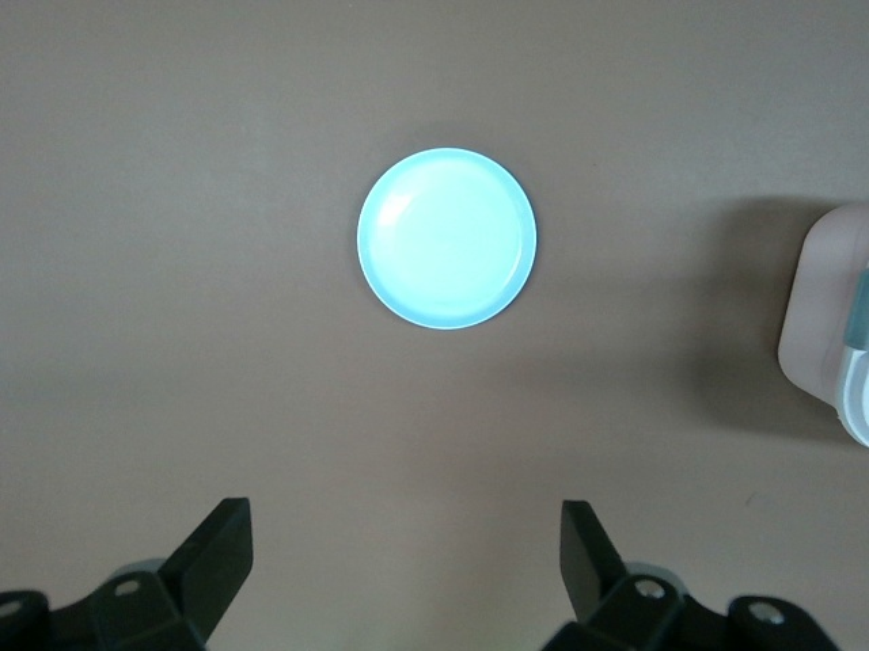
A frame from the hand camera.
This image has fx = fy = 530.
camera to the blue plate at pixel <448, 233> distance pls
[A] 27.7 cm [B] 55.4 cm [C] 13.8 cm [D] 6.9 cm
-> [B]
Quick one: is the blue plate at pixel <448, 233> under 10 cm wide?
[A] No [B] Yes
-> [A]
